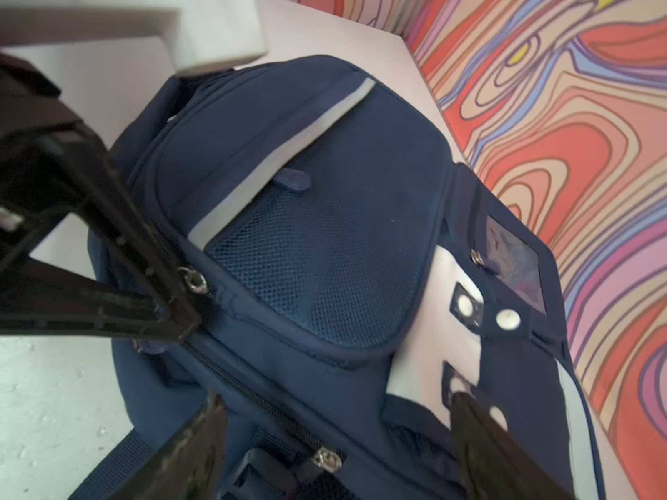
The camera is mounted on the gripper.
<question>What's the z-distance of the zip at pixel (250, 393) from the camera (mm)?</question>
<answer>136</answer>
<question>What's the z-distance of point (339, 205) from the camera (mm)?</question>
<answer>179</answer>
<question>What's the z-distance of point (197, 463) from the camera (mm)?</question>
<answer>68</answer>
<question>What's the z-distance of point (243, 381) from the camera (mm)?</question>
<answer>137</answer>
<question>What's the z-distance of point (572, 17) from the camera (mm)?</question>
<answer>373</answer>
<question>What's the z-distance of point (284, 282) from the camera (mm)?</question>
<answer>141</answer>
